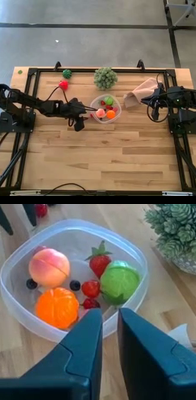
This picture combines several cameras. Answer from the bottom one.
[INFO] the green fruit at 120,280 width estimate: 5 cm.
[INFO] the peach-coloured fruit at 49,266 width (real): 6 cm.
